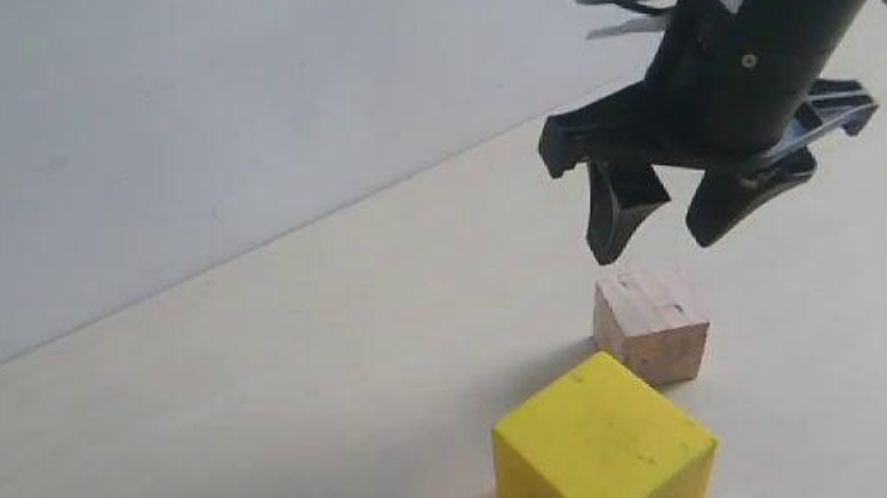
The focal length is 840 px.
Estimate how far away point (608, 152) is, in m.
0.349
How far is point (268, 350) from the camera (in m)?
0.555
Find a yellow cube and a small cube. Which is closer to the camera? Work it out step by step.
Yellow cube: at (602, 466), depth ≈ 30.9 cm
Small cube: at (649, 318), depth ≈ 47.3 cm
Compare the depths: 30.9 < 47.3
Closer: yellow cube
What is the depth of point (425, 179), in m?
0.659
